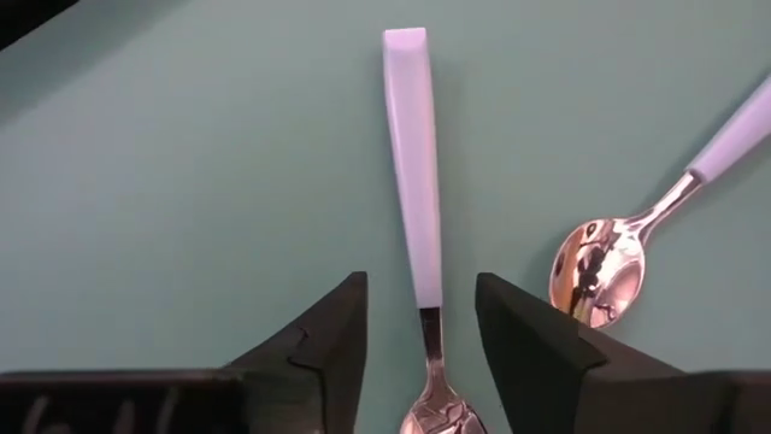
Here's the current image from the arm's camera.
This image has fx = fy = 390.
How far are you from the light-blue-handled spoon at 411,181? Measure from the fingertips.
Answer:
3.3 cm
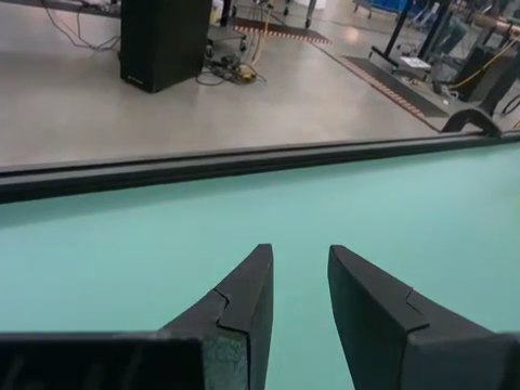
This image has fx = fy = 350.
How far are you from the black rail at 192,168? Measure from the fingertips.
Answer:
20.0 cm
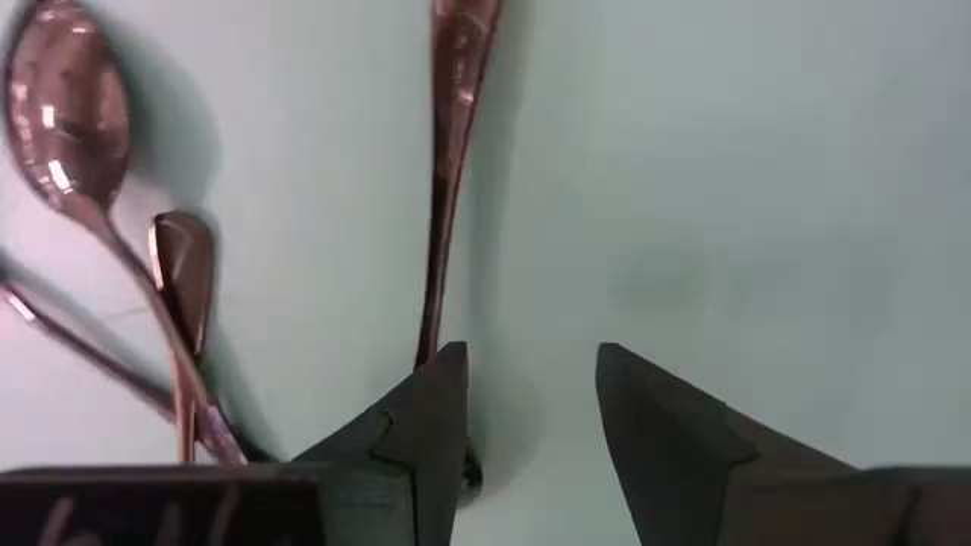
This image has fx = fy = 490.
How far are you from the dark-handled spoon at 452,181? Measure from the fingertips.
Answer:
4.7 cm
